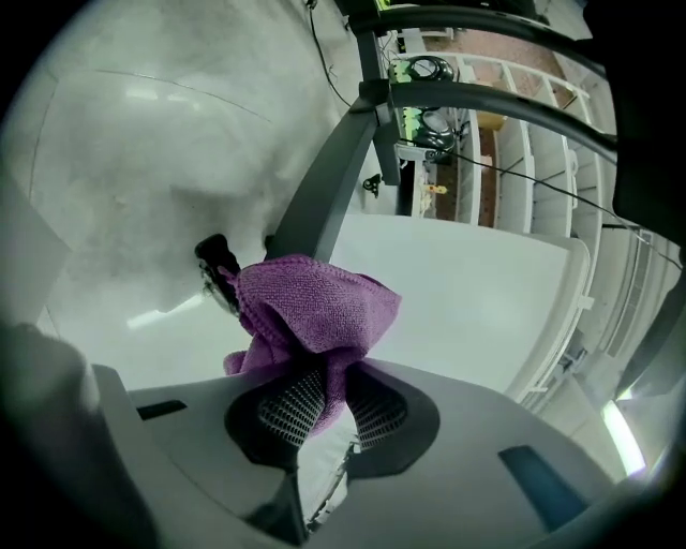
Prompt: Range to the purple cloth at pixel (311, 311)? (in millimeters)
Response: 84 mm

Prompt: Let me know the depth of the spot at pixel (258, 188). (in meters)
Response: 0.183 m

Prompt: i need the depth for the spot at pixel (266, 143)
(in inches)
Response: 6.6 in

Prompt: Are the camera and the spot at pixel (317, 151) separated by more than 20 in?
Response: no

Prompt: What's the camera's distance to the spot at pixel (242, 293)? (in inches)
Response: 3.0 in

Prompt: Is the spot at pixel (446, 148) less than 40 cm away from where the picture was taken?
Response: no

